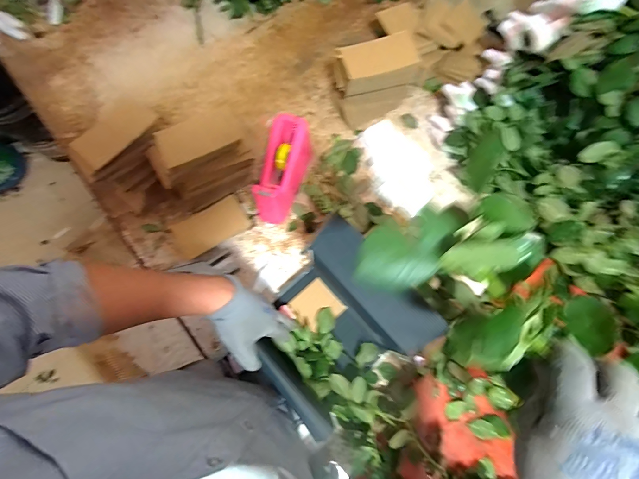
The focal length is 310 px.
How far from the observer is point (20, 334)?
0.28 metres

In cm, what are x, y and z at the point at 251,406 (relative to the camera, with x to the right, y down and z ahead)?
(-8.6, 21.1, 38.5)

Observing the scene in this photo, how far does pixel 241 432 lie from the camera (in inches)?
12.47

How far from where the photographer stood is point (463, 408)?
0.56 meters

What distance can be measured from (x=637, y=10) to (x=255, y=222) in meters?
0.73

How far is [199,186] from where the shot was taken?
0.60m

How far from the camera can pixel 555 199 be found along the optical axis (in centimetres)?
57.0

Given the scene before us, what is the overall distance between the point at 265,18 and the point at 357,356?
0.87m

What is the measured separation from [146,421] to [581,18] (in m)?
0.81

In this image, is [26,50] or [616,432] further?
[26,50]

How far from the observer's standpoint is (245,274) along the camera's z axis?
0.63 metres

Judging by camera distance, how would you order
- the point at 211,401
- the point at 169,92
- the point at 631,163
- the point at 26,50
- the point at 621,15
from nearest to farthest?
the point at 211,401 → the point at 621,15 → the point at 631,163 → the point at 169,92 → the point at 26,50

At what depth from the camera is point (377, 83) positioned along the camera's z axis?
60.1 cm

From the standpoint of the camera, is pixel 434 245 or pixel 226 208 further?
pixel 226 208

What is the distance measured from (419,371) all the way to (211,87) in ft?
2.56

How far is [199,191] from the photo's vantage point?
0.62 meters

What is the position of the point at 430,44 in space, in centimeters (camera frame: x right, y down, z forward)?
(24.2, -42.5, 67.1)

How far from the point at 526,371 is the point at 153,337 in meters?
1.31

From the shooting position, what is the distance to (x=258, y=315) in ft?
1.37

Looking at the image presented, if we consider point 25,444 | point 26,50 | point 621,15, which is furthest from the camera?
point 26,50

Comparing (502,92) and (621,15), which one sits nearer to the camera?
(621,15)

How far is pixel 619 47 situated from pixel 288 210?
24.97 inches

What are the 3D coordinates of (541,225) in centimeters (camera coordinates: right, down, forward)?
(43.0, -2.7, 59.4)
